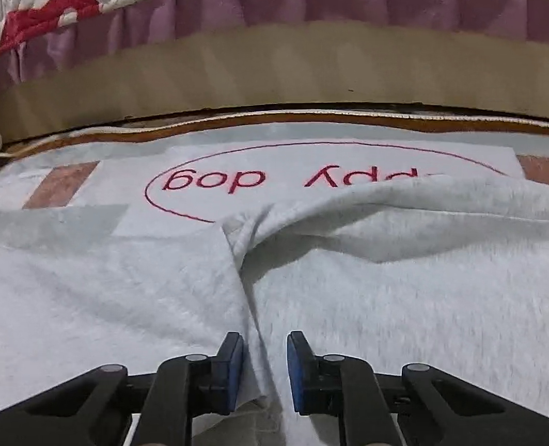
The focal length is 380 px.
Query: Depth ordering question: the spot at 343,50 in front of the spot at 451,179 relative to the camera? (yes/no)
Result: No
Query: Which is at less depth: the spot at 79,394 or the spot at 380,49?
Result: The spot at 79,394
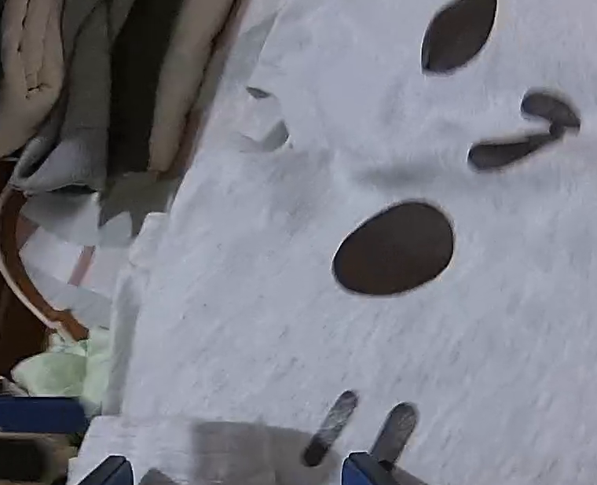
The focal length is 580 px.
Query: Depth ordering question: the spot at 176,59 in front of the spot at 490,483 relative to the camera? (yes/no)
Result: No
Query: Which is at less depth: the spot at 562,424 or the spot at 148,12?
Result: The spot at 562,424
